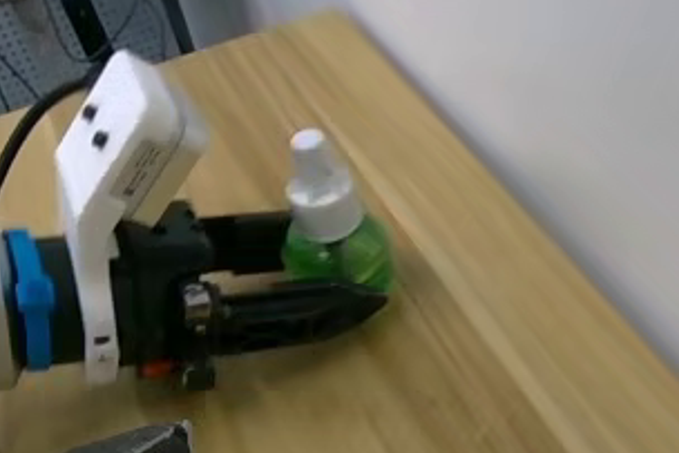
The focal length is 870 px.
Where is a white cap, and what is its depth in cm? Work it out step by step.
Position in the image: (327, 210)
Endpoints: (296, 135), (339, 240)
Size in the image = √((339 - 296)² + (240 - 135)²) = 113 px
Actual size ≈ 4.6 cm
Depth = focal length · actual size / size in the image = 870 · 4.6 / 113 = 35.4 cm
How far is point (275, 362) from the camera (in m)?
0.364
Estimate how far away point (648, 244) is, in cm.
37.3
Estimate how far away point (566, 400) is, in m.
0.332
